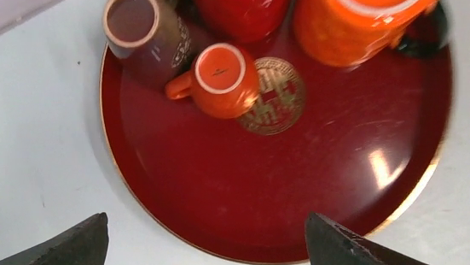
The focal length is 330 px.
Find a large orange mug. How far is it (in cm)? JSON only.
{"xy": [357, 16], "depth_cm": 21.5}
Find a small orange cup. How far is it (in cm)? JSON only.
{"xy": [222, 76], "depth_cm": 25.7}
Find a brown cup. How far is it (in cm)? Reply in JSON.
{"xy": [144, 33], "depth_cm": 23.1}
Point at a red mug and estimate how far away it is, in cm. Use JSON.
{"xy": [240, 3], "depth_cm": 23.4}
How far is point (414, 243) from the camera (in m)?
0.30
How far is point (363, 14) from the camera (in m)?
0.21
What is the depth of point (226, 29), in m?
0.28
